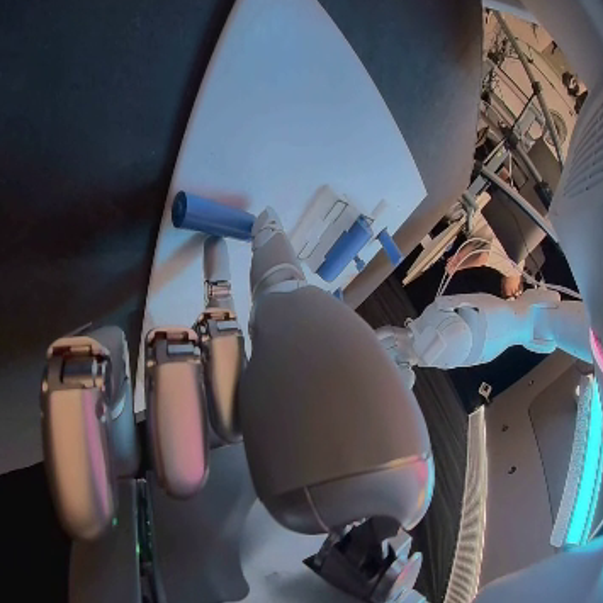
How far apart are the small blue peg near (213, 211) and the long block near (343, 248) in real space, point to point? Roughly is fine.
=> 132 mm
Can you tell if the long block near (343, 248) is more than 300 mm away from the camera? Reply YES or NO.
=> NO
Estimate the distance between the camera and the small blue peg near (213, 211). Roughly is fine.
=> 103 mm
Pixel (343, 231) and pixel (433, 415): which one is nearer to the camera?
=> pixel (343, 231)
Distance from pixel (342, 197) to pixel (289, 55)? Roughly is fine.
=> 100 mm
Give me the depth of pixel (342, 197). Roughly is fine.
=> 170 mm
